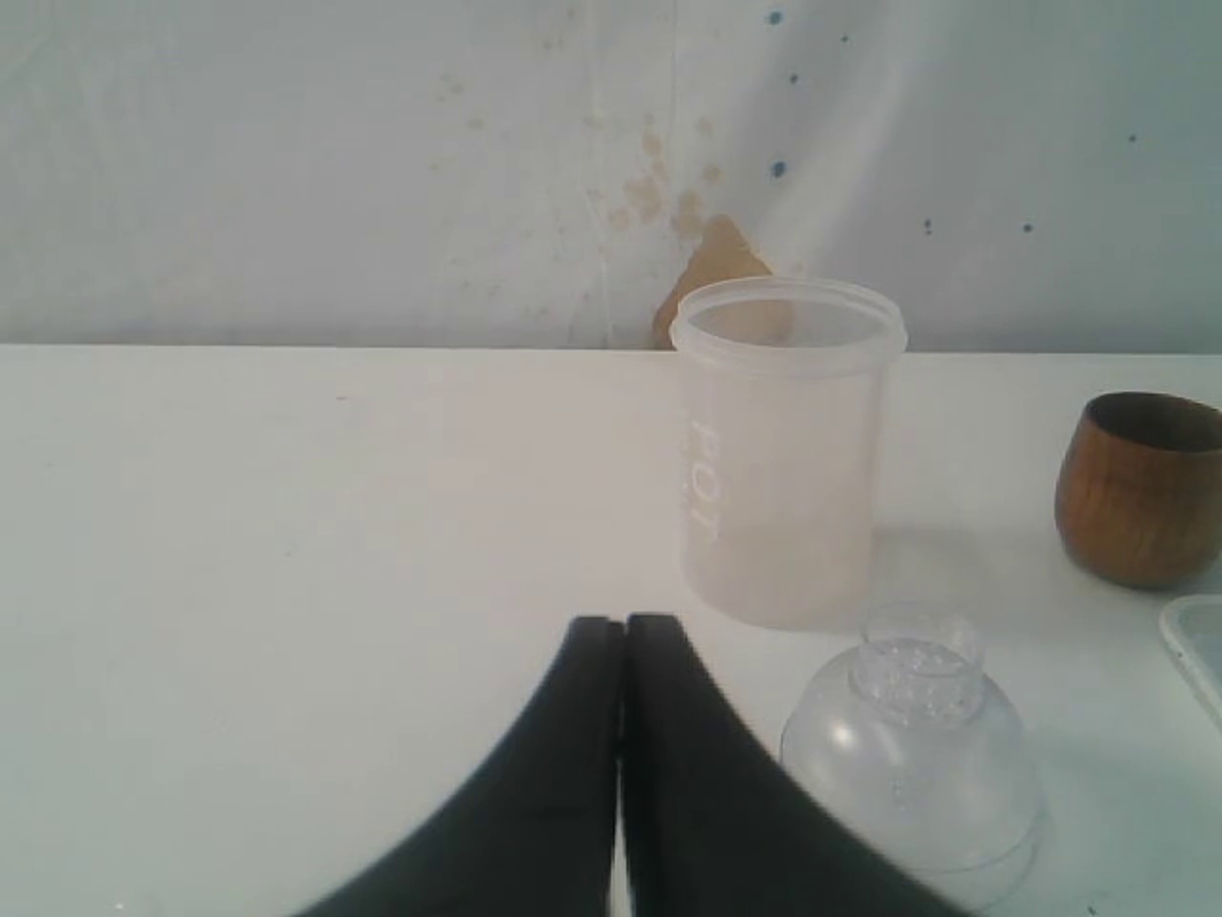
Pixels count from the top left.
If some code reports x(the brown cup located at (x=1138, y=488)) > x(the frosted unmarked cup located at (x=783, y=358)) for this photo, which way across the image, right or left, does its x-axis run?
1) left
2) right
2)

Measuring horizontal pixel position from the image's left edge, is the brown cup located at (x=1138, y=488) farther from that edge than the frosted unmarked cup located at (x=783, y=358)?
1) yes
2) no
1)

